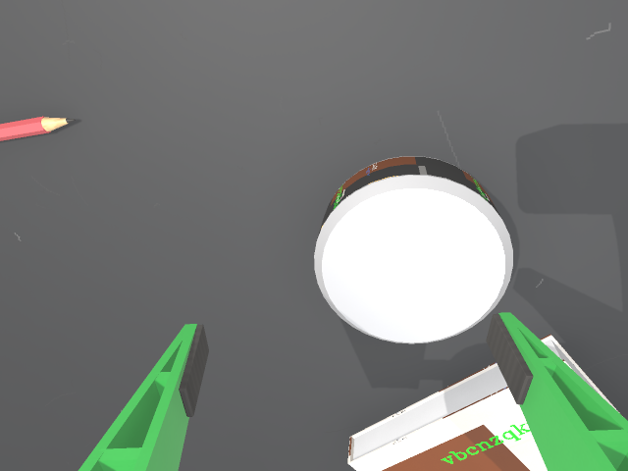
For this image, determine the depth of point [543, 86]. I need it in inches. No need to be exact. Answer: Looks like 7 inches.
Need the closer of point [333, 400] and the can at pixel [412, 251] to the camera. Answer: I'd say the can at pixel [412, 251].
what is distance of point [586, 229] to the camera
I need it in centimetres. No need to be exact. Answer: It's about 20 centimetres away.
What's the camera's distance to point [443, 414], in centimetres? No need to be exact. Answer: Roughly 25 centimetres.
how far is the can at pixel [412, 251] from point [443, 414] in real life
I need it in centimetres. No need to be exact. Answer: The distance is about 12 centimetres.
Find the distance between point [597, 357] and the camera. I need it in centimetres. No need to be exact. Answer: The depth is 23 centimetres.
